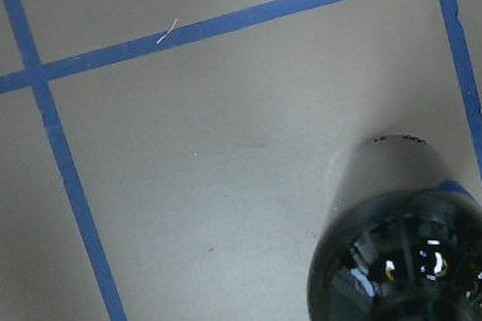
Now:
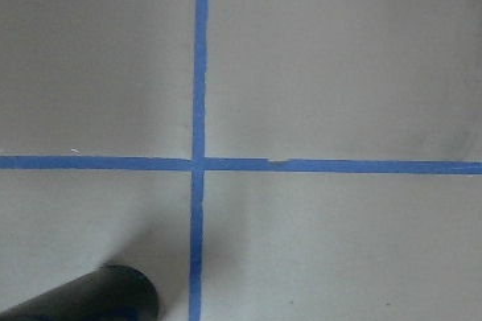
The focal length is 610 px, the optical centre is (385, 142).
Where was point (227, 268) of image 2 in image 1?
out of view
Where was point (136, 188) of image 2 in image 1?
[369, 21]
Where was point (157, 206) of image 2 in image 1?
[403, 38]
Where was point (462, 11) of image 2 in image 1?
out of view
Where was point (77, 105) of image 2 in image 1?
out of view
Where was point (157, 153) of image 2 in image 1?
out of view
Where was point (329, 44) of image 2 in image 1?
out of view
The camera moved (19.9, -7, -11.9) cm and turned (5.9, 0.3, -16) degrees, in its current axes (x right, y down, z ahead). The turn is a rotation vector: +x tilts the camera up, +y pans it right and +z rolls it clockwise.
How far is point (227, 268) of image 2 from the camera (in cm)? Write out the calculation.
Same point in image 1: out of view, so can't triangulate
Estimated depth ≈ 48.3 cm
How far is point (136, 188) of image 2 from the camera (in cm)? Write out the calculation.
Same point in image 1: (369, 21)
Lens distortion: small
Corrected for the turn = (369, 21) rotated by (-5.9, -0.3, 16) degrees = (391, 84)
Disparity in x = 391 − 136 = 255 px
Pixels from centre = 391 − 385 = 6 px
Depth = (focal length × move right − pixels from centre × move ahead) / disparity = (610 × 19.9 − 6 × (-11.9)) / 255 = (12139 − (-71.4)) / 255 = 12210.4 / 255 = 47.9 cm
